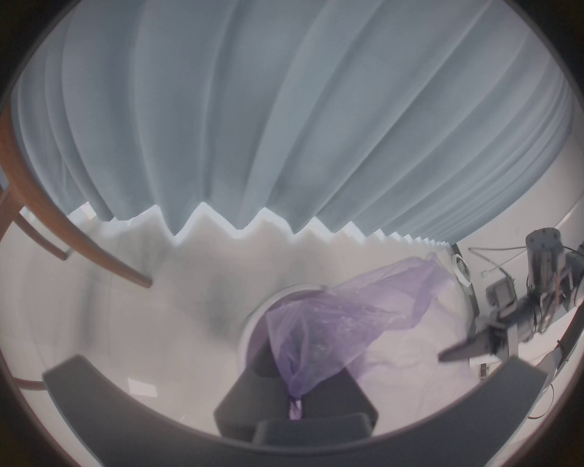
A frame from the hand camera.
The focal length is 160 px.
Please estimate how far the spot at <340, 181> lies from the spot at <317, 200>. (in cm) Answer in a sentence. Between the spot at <340, 181> and the spot at <317, 200>, the distance is 9.4 centimetres.
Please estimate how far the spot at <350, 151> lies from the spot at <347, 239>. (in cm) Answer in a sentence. Between the spot at <350, 151> and the spot at <347, 239>, the distance is 45.2 centimetres.
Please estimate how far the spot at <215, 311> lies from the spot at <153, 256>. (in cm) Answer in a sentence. Between the spot at <215, 311> and the spot at <153, 256>, the distance is 23.5 centimetres.
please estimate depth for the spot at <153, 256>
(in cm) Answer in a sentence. The spot at <153, 256> sits 35.6 centimetres from the camera.
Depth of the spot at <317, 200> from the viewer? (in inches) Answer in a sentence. The camera sees the spot at <317, 200> at a depth of 17.2 inches.
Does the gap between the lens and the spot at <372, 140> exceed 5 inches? Yes
